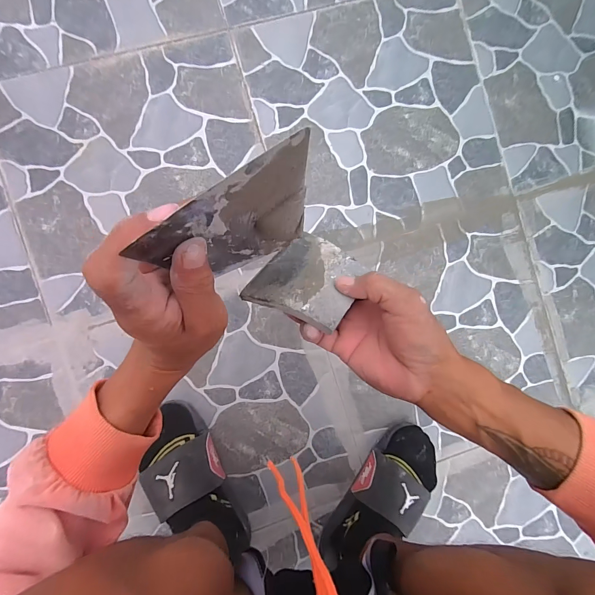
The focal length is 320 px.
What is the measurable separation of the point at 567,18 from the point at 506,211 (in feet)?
1.138

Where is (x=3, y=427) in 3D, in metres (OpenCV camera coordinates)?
(-0.444, 0.197, 0.482)

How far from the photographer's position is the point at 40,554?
0.225m

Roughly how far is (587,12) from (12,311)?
106.9 cm

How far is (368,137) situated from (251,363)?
425mm

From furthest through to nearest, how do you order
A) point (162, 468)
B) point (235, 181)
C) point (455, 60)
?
point (455, 60) > point (162, 468) > point (235, 181)

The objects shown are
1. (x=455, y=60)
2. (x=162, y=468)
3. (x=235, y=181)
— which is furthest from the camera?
(x=455, y=60)

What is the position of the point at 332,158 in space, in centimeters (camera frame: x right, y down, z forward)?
(5.9, -23.3, 53.6)

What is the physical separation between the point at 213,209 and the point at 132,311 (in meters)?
0.069

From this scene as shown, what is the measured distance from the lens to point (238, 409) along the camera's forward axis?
52.5 centimetres

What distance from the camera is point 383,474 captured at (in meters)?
0.497

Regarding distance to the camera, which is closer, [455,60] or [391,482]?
[391,482]

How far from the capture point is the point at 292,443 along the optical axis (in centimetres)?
53.4

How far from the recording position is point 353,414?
54.6cm

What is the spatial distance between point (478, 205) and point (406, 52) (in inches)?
11.21

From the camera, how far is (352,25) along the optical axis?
1.744ft

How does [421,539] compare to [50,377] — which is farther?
[421,539]

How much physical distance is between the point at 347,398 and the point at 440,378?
12.68 inches

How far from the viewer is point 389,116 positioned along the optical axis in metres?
0.538

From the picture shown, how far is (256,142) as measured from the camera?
20.64 inches

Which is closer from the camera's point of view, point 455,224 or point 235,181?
point 235,181

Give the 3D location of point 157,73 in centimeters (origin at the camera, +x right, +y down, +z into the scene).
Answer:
(-22.3, -35.7, 50.8)

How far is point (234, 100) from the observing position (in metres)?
0.521
